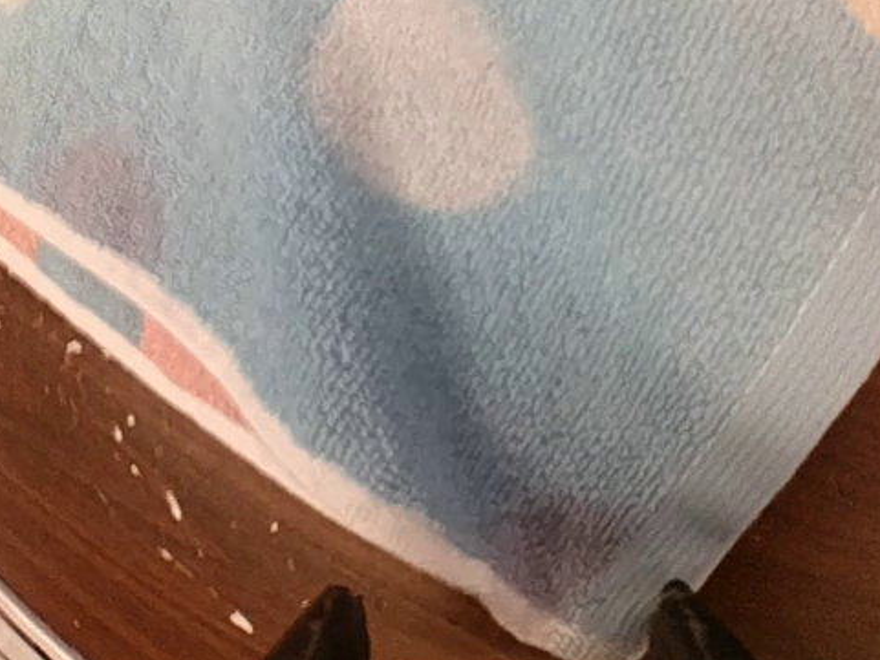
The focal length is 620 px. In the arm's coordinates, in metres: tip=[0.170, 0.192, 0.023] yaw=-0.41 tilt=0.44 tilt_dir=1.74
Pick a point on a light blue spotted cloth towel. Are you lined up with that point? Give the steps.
Light blue spotted cloth towel: pixel (509, 185)
Spot straight below the gripper: (516, 592)
Gap right in the picture ≈ -0.001 m
Gap up in the picture ≈ 0.069 m
Picture right, in the arm's axes = (cos(yaw), sin(yaw)) = (cos(-0.41), sin(-0.41)) = (0.917, -0.399)
Picture up, in the arm's axes = (-sin(yaw), cos(yaw)) = (0.399, 0.917)
Move = gap right × picture right + gap up × picture up = -0.001 × (0.917, -0.399) + 0.069 × (0.399, 0.917) = (0.027, 0.064) m
Goal = tip + move = (0.170, 0.192) + (0.027, 0.064) = (0.197, 0.256) m
Distance to move = √(0.027² + 0.064²) = 0.069 m
Lined up (within 0.02 m)? 0.069 ≥ 0.02, so no
